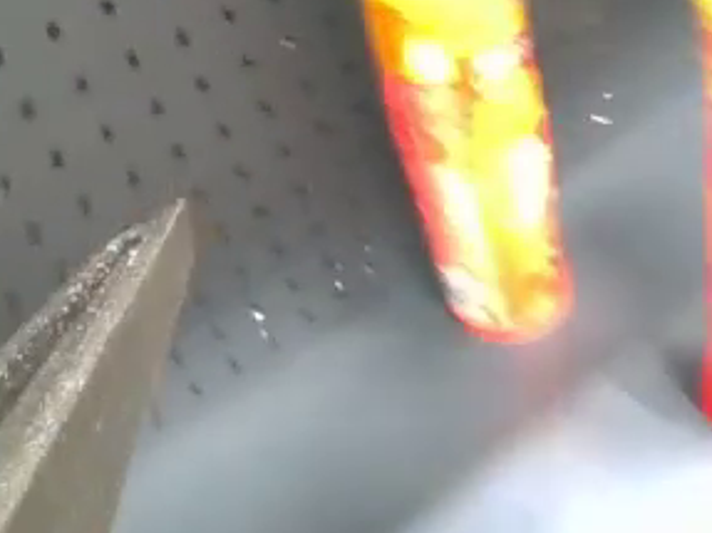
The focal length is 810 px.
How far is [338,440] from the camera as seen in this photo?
416 mm

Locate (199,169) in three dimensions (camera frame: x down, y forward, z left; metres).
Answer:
(-0.047, 0.408, 0.075)

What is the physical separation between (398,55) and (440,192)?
7.4 cm

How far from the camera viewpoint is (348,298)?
0.487 meters

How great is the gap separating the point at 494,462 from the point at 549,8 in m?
0.277

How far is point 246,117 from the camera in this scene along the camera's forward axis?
41.1 centimetres

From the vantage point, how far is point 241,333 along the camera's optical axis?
45.6 cm

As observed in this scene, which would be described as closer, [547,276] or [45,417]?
[45,417]

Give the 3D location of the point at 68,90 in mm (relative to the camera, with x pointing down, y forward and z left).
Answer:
(-75, 363, 121)

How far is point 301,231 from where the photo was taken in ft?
1.487

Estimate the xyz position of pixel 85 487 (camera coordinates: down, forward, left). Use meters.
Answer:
(0.025, 0.095, 0.030)

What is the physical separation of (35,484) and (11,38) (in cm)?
30.2

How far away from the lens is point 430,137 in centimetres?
37.0

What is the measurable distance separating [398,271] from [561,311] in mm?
104

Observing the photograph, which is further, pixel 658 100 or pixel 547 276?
pixel 658 100

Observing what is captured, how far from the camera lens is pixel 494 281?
0.423m

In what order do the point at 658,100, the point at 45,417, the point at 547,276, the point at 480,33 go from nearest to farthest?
the point at 45,417, the point at 480,33, the point at 547,276, the point at 658,100

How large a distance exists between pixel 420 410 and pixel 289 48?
7.62 inches

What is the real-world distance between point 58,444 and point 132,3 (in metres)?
0.310

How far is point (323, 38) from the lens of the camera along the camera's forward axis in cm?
41.6

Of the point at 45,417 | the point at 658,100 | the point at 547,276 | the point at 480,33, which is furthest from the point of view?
the point at 658,100

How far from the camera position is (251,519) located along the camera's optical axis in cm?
38.9
